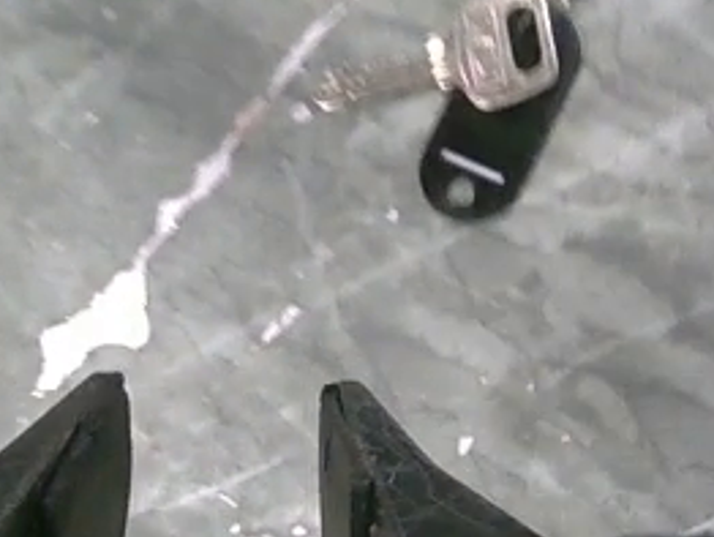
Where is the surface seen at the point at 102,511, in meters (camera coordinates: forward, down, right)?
(0.136, 0.031, -0.033)

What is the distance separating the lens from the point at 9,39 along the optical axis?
0.848ft

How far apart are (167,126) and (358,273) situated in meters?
0.057

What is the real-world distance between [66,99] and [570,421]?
0.455 ft

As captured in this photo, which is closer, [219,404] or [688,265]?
[688,265]

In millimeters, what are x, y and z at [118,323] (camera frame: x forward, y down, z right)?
(252, 13, -57)

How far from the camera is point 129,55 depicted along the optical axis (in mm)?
251

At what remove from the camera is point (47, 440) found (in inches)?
4.45

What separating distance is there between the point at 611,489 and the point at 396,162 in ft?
0.272

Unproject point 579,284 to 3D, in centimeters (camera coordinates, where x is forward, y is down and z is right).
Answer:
(22.9, 0.3, 4.6)

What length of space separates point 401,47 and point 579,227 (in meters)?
0.055

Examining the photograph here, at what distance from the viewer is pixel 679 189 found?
0.225 m

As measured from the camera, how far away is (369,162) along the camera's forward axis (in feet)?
0.783

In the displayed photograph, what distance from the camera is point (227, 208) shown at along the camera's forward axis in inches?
9.69

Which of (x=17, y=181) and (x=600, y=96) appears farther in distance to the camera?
(x=17, y=181)

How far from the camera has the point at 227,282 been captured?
0.246 metres

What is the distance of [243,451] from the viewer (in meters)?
0.246

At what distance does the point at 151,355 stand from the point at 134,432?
19 millimetres

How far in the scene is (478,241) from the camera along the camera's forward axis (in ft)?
0.767

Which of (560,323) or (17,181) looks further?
(17,181)

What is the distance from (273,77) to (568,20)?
0.214 feet
